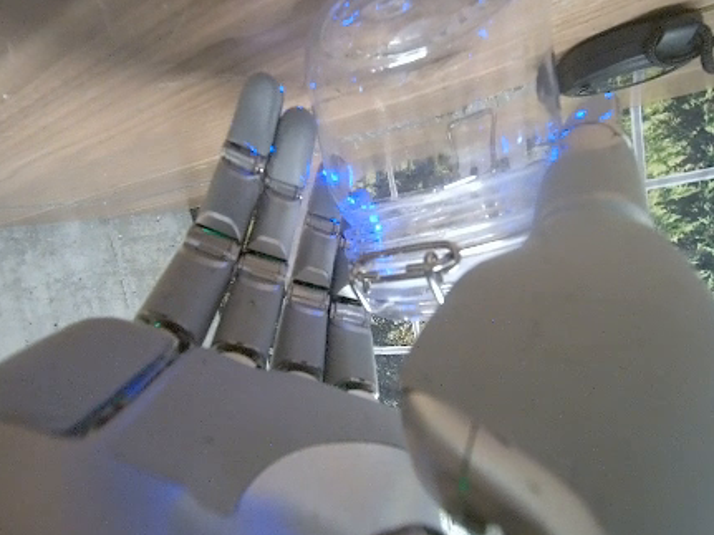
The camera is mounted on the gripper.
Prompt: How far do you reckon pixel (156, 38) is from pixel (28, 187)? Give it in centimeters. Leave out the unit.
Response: 28.9

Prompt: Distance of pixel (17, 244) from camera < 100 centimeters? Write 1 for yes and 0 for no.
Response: 1

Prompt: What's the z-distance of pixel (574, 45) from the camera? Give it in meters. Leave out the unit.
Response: 0.195

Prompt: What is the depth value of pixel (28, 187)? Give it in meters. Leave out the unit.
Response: 0.317

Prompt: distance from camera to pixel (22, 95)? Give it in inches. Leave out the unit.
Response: 5.6

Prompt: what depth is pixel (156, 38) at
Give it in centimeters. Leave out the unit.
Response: 12.1

